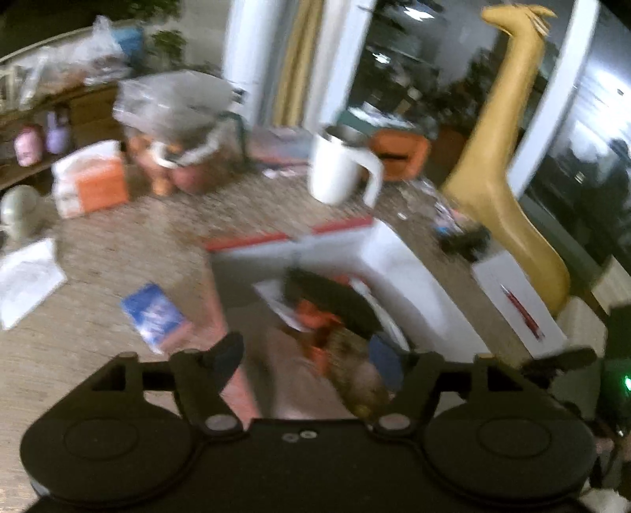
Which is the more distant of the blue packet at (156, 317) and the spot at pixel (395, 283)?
the spot at pixel (395, 283)

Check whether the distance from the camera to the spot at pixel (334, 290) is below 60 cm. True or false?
true

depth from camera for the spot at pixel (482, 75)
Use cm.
approximately 250.1 cm

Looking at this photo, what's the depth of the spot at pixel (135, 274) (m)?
approximately 0.337 m

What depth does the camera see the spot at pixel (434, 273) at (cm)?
approximately 46.2 cm

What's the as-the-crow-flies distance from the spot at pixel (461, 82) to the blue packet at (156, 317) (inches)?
approximately 151.3 in

